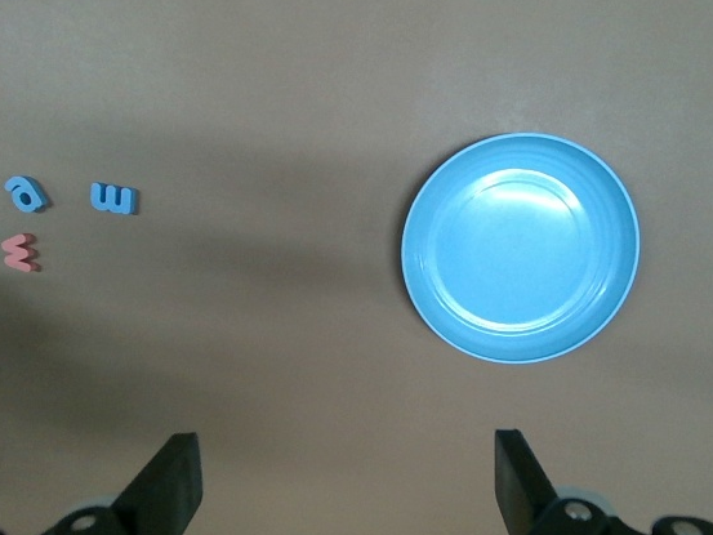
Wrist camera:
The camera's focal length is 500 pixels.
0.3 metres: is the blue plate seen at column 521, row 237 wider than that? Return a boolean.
False
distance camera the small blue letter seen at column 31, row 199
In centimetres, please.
It's roughly 45.0 centimetres from the lens.
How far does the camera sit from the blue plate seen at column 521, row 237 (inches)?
The blue plate seen at column 521, row 237 sits about 17.0 inches away.
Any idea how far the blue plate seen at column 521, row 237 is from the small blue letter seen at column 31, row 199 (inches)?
About 17.4 inches.
